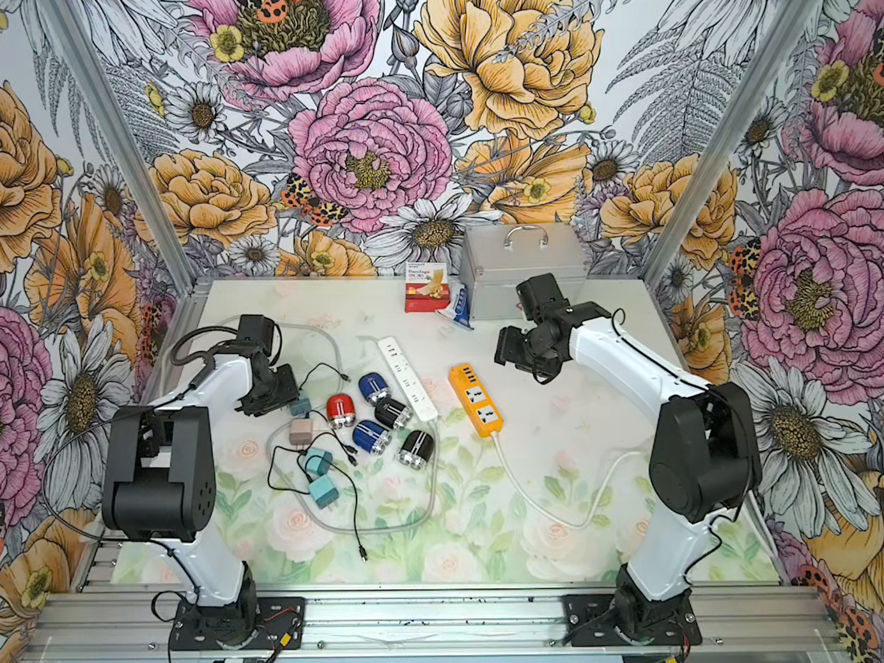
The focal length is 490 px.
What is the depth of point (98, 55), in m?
0.859
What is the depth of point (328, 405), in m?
0.988
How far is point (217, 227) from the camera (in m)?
1.159
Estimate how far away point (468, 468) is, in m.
0.923
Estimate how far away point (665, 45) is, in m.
0.855
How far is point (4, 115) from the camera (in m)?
0.693
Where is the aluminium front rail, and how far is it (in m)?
(443, 622), 0.781 m
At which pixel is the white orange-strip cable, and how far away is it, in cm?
(498, 451), 93.5 cm
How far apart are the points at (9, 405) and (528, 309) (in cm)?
79.1
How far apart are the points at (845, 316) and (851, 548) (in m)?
0.350
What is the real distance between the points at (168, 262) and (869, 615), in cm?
145.5
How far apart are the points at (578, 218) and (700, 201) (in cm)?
25.0
